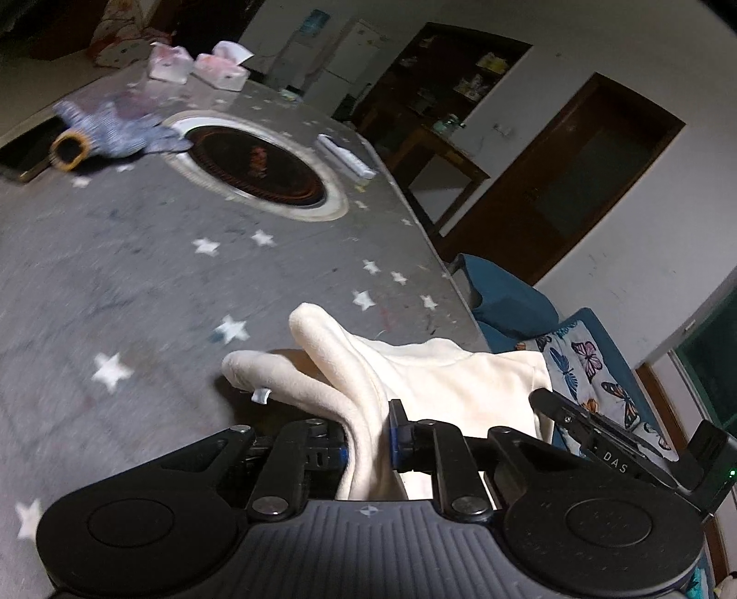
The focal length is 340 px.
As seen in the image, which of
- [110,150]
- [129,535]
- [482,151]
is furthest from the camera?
[482,151]

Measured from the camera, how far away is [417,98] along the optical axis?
357.3cm

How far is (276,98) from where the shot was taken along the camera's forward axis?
0.74 m

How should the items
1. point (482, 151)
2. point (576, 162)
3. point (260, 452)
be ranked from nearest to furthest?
point (260, 452) < point (576, 162) < point (482, 151)

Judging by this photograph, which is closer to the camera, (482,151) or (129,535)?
(129,535)

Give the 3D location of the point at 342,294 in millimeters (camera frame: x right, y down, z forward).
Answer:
(-27, -29, 339)

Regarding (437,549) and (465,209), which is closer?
(437,549)

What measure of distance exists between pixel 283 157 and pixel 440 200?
8.145 ft

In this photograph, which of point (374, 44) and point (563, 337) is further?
point (374, 44)

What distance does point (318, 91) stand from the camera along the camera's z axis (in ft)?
11.93

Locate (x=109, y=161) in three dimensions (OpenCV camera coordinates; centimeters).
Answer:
(-26.6, -16.6, 24.2)

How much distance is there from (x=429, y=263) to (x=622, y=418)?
131.9cm

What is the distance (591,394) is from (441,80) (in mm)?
3615

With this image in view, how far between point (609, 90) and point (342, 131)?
2.21 meters

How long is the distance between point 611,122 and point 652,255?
45.82 inches

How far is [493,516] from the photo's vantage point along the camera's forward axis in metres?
0.06

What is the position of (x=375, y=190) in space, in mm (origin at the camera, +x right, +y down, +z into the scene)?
(9, -261, 638)

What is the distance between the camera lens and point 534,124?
204.0 cm

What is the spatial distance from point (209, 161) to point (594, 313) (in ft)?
6.16

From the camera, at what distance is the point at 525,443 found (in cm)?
8.5

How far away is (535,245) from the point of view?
204.7 centimetres

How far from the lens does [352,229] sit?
0.45m

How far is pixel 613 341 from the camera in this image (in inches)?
57.38
